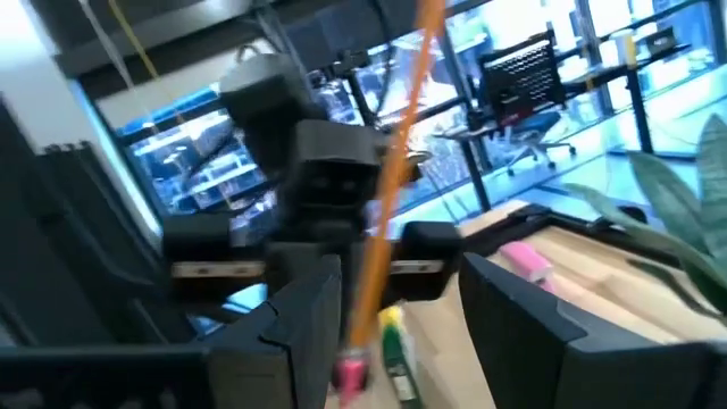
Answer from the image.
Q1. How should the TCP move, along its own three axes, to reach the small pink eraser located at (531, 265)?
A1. The gripper should go 0.187 meters right, 0.171 meters down and 0.304 meters forward.

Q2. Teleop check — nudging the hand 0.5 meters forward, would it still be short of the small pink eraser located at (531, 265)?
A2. no

